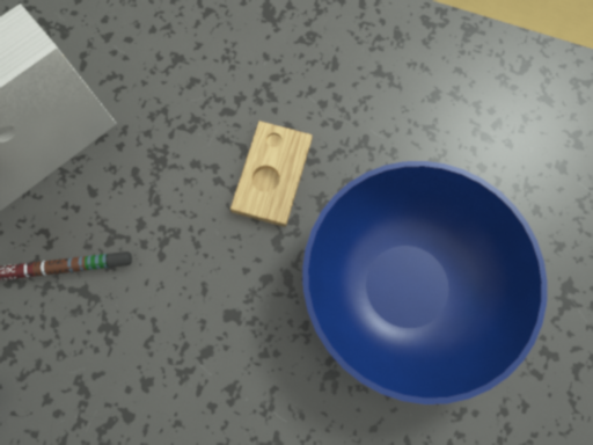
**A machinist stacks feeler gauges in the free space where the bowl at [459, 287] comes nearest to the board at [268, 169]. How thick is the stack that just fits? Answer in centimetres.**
Approximately 3.3 cm.

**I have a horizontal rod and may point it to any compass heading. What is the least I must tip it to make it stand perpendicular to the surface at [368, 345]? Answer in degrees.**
Approximately 45°.

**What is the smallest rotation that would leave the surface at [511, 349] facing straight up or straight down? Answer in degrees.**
Approximately 75°.

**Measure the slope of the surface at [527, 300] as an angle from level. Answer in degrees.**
Approximately 73°.

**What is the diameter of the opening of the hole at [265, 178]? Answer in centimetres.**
Approximately 1.8 cm.

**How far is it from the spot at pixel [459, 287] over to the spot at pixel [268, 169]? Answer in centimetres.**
Approximately 14.3 cm.

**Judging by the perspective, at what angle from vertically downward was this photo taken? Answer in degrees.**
Approximately 14°.

